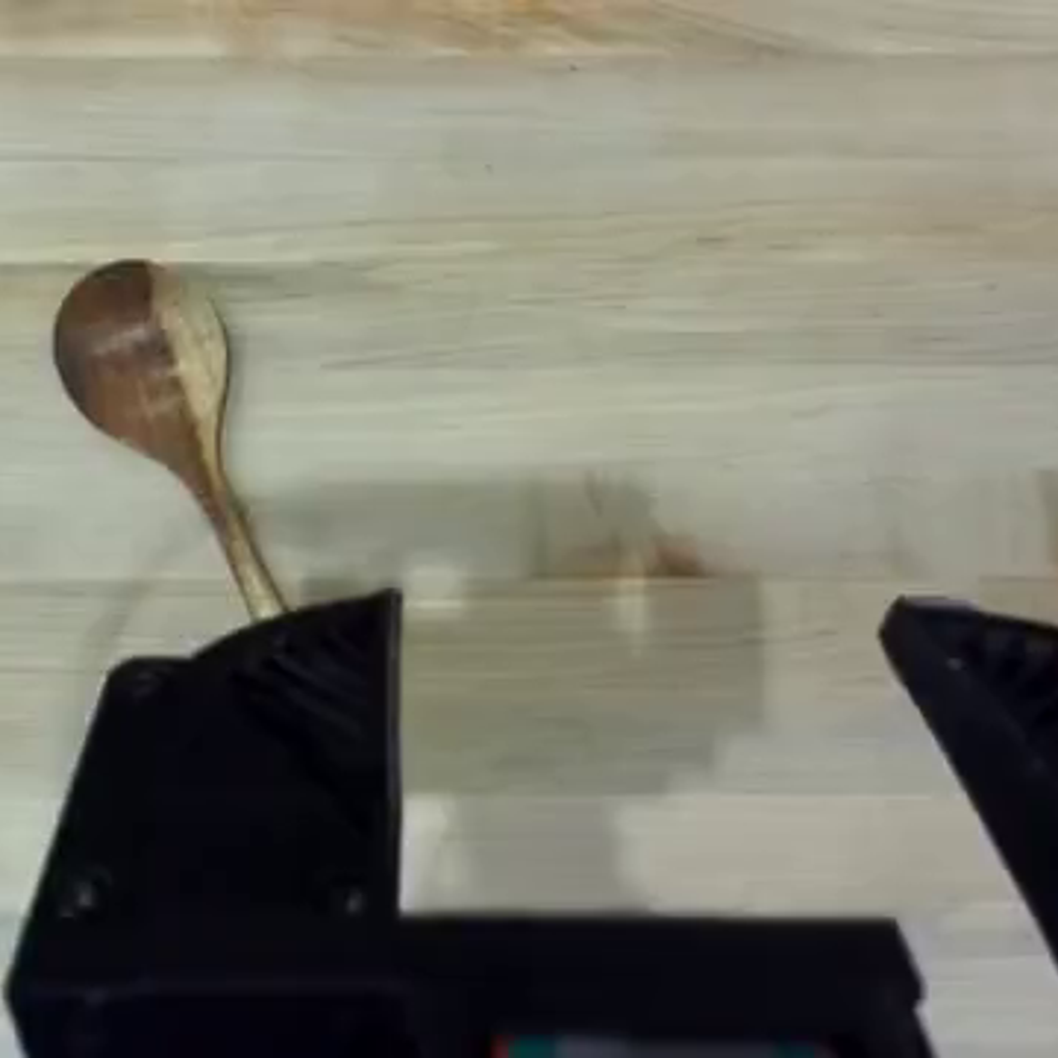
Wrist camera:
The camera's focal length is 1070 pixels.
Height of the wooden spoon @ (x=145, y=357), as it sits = 1.9 centimeters
